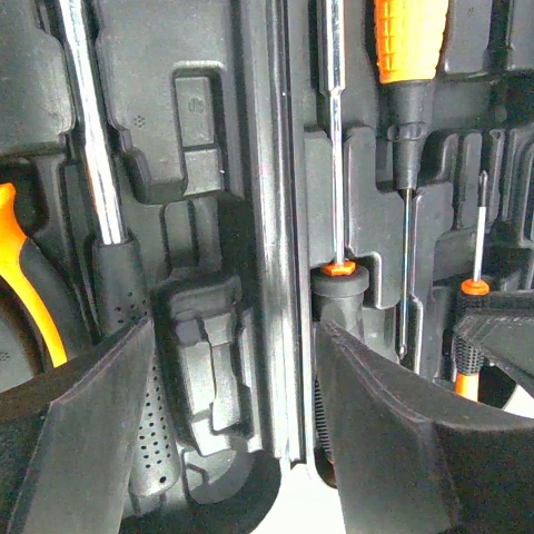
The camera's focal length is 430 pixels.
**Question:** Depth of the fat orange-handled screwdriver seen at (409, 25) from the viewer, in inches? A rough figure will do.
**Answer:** 6 inches

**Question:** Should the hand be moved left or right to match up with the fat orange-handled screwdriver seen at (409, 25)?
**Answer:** Right

